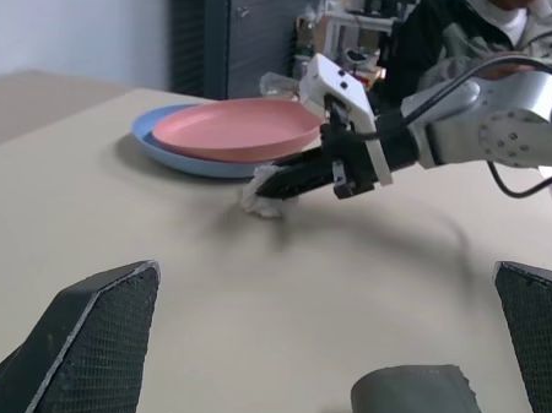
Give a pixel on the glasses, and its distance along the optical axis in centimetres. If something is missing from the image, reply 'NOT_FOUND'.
NOT_FOUND
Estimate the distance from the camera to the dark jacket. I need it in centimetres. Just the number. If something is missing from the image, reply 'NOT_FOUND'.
125.6
